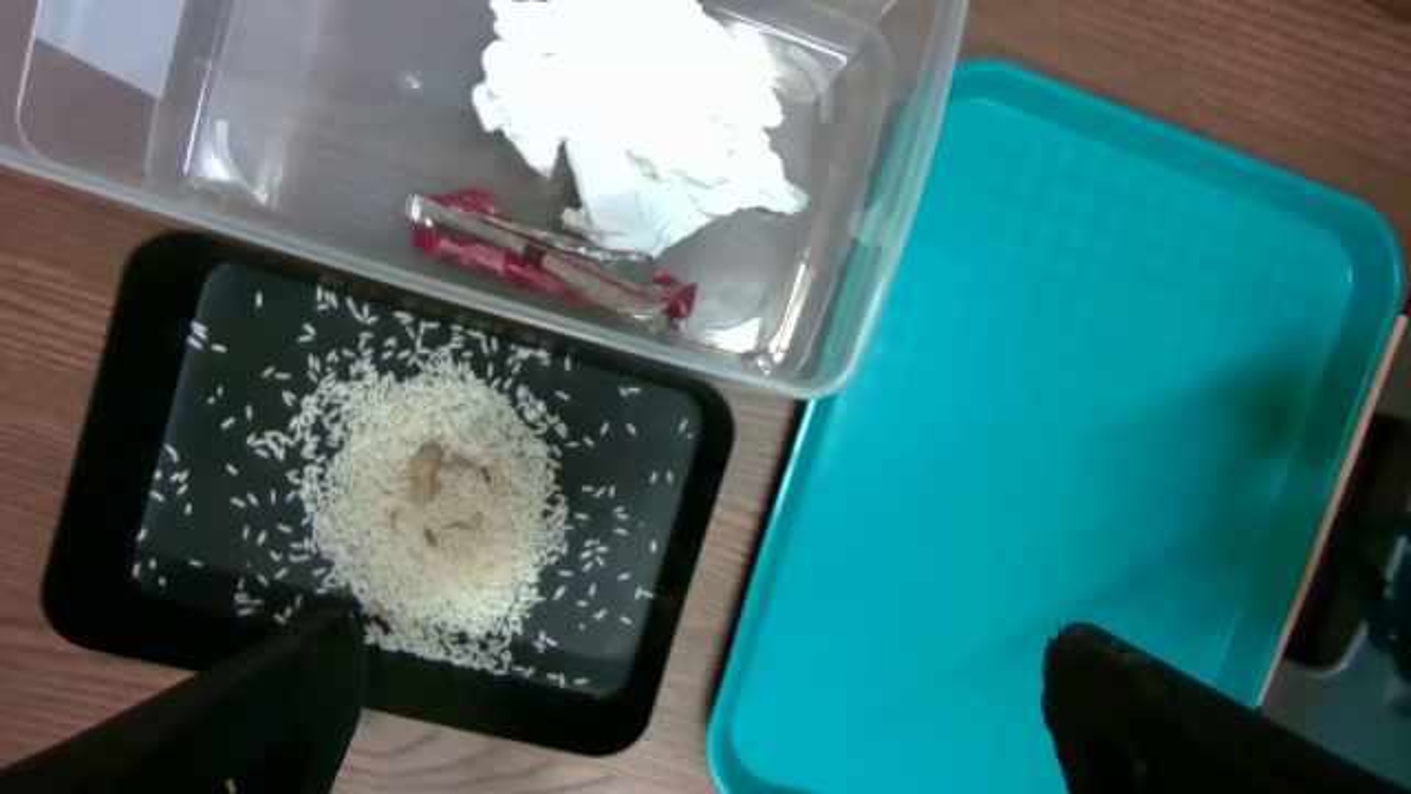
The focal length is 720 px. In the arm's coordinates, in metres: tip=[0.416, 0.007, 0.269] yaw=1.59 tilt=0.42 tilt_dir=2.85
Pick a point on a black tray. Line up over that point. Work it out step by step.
Black tray: at (148, 614)
Spot straight below the gripper: (632, 432)
Gap right in the image ≈ -0.233 m
Gap up in the image ≈ -0.089 m
Image right, in the arm's axes = (cos(yaw), sin(yaw)) = (cos(1.59), sin(1.59)) = (-0.019, 1.000)
Image up, in the arm's axes = (-sin(yaw), cos(yaw)) = (-1.000, -0.019)
Move = gap right * image right + gap up * image up = -0.233 * (-0.019, 1.000) + (-0.089) * (-1.000, -0.019) = (0.093, -0.231) m
Target = tip + move = (0.416, 0.007) + (0.093, -0.231) = (0.509, -0.224) m
Distance to move = sqrt(0.093^2 + (-0.231)^2) = 0.249 m
Already lined up (within 0.02 m)? 0.249 >= 0.02, so no
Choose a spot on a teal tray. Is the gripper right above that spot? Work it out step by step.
Teal tray: at (1065, 464)
Spot straight below the gripper: (632, 432)
Gap right in the image ≈ 0.238 m
Gap up in the image ≈ -0.019 m
Image right, in the arm's axes = (cos(yaw), sin(yaw)) = (cos(1.59), sin(1.59)) = (-0.019, 1.000)
Image up, in the arm's axes = (-sin(yaw), cos(yaw)) = (-1.000, -0.019)
Move = gap right * image right + gap up * image up = 0.238 * (-0.019, 1.000) + (-0.019) * (-1.000, -0.019) = (0.014, 0.238) m
Target = tip + move = (0.416, 0.007) + (0.014, 0.238) = (0.430, 0.245) m
Distance to move = sqrt(0.014^2 + 0.238^2) = 0.238 m
Lined up (within 0.02 m)? 0.238 >= 0.02, so no
